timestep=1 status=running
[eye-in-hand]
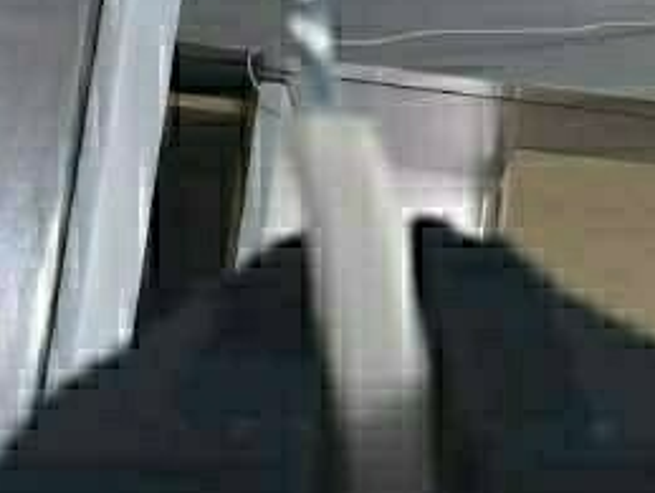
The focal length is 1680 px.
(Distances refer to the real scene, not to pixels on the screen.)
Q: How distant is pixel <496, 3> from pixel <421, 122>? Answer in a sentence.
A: The 3D distance between pixel <421, 122> and pixel <496, 3> comes to 0.23 metres.
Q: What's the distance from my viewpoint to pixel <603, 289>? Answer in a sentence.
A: The estimated depth of pixel <603, 289> from the camera is 2.13 metres.
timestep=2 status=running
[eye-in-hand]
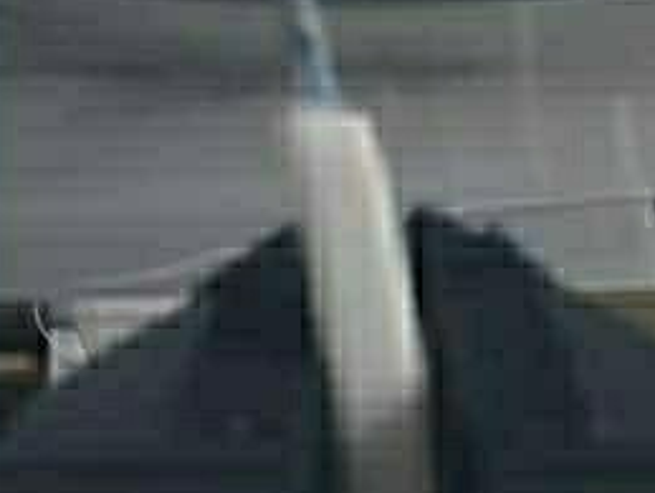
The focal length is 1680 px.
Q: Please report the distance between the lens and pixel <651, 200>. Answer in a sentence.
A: From the lens, pixel <651, 200> is about 1.93 metres away.
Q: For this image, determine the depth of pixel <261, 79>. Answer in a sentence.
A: The depth of pixel <261, 79> is 1.90 metres.
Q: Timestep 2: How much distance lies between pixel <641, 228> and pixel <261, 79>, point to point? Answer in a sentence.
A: Pixel <641, 228> and pixel <261, 79> are 0.47 metres apart.
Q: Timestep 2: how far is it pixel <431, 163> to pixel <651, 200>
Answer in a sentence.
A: The direct distance between pixel <431, 163> and pixel <651, 200> works out to 0.26 metres.
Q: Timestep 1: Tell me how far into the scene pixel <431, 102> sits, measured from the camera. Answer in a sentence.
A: From where the picture was taken, pixel <431, 102> is about 1.95 metres away.
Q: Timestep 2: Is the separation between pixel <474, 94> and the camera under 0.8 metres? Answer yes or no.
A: No
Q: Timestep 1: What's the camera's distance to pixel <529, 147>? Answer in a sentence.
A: The camera sees pixel <529, 147> at a depth of 2.10 metres.
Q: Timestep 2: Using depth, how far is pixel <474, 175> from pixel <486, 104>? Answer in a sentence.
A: The direct distance between pixel <474, 175> and pixel <486, 104> works out to 0.08 metres.
